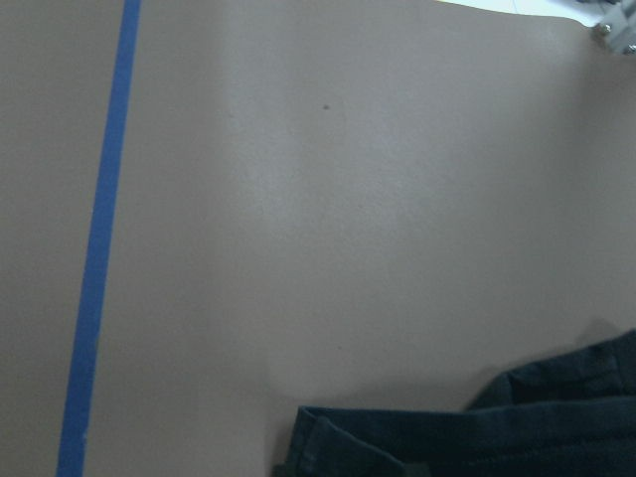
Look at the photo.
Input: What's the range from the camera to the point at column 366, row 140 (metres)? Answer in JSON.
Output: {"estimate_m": 0.287}
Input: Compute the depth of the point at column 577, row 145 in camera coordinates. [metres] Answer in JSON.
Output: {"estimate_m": 0.330}
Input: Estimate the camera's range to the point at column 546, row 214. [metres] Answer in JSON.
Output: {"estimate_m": 0.296}
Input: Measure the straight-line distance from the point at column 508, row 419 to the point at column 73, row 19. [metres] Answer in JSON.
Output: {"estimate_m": 0.330}
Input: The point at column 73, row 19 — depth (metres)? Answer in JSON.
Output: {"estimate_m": 0.273}
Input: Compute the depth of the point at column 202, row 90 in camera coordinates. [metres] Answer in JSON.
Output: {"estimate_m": 0.274}
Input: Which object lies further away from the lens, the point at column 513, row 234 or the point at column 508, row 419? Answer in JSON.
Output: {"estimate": "point at column 513, row 234"}
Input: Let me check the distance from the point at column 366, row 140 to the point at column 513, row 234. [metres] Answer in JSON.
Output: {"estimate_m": 0.107}
